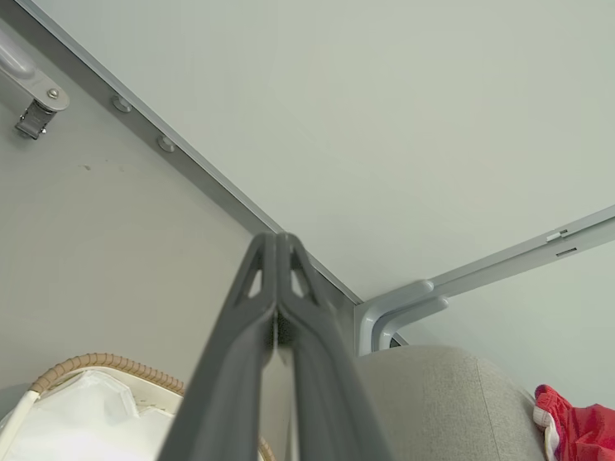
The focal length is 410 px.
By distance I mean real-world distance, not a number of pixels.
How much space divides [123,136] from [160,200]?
0.140m

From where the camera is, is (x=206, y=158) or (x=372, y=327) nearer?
(x=206, y=158)

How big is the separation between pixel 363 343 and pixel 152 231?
1.711 feet

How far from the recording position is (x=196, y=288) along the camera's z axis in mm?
692

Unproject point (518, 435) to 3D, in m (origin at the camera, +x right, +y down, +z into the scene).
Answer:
(0.285, 0.277, 0.544)

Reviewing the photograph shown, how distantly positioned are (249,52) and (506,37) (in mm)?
361

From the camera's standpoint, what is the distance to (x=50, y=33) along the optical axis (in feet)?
2.098

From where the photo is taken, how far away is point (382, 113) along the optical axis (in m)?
0.665

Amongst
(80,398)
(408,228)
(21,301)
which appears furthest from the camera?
(408,228)

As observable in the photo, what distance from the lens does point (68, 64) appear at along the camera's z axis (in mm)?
674

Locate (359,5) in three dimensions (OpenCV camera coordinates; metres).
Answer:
(0.071, -0.307, 0.568)

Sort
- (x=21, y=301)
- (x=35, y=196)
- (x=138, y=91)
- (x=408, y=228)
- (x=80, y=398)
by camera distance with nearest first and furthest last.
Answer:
(x=80, y=398) → (x=21, y=301) → (x=35, y=196) → (x=138, y=91) → (x=408, y=228)

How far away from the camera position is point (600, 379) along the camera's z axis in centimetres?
107.2

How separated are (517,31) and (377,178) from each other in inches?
11.40

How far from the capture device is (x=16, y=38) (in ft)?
2.039

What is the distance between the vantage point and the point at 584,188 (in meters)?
0.725

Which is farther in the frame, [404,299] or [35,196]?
[404,299]

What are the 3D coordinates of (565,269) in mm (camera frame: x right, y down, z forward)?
(518, 79, 843)

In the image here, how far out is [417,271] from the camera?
88.3cm

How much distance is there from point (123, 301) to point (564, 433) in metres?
0.651

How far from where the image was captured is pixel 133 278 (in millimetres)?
599

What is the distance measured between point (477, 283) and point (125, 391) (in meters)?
0.743

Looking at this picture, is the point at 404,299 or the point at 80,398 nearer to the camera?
the point at 80,398
